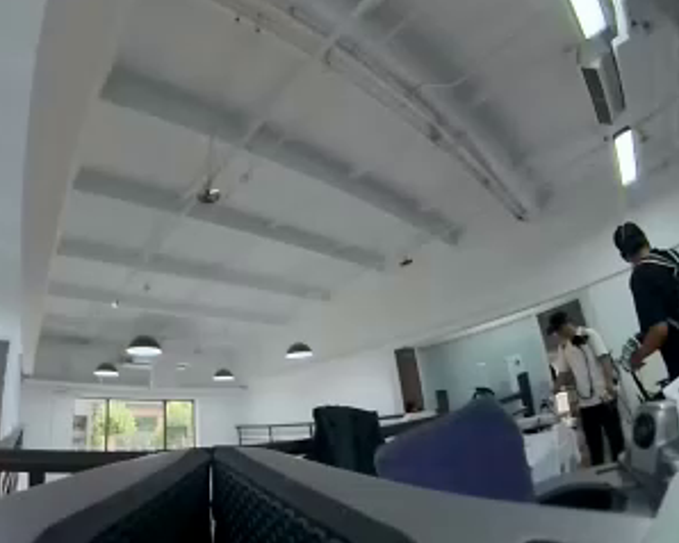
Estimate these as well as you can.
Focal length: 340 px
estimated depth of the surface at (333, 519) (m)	0.07
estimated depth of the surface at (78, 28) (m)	0.68
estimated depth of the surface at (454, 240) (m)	6.17
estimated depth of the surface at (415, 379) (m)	6.50
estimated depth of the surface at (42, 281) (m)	1.92
